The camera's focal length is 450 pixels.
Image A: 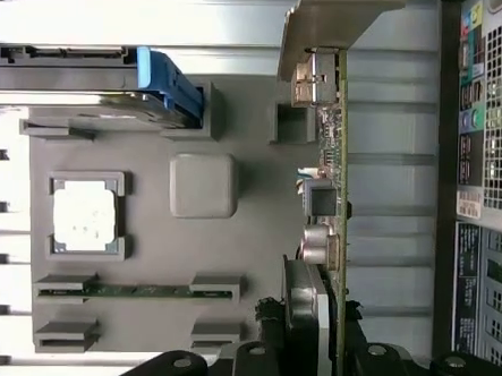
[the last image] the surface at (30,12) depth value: 34 cm.
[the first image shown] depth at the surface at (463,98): 31 cm.
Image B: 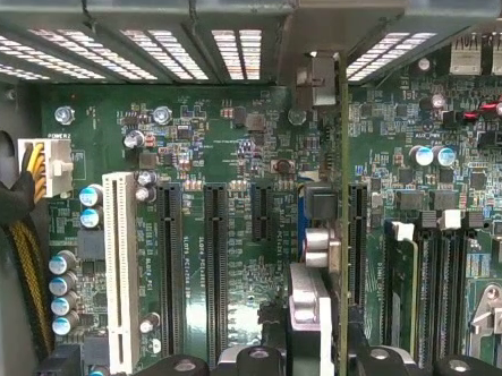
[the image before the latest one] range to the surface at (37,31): 34 cm.
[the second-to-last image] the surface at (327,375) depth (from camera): 12 cm.
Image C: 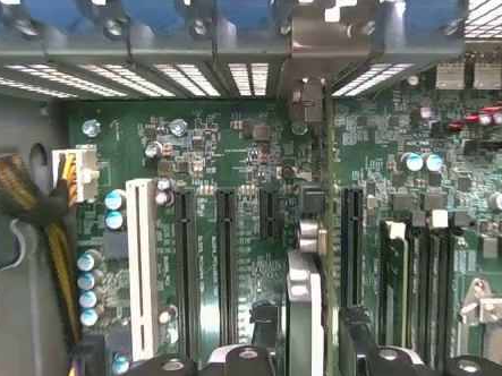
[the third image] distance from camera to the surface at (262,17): 10 cm.
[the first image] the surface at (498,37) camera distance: 26 cm.
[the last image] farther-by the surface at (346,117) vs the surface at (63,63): 10 cm.
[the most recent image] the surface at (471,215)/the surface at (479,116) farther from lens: The surface at (471,215).
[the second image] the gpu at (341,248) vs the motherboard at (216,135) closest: The gpu.
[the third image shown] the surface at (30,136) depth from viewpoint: 20 cm.
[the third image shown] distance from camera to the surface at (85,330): 23 cm.
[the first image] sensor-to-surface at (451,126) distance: 31 cm.
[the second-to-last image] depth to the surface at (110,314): 19 cm.
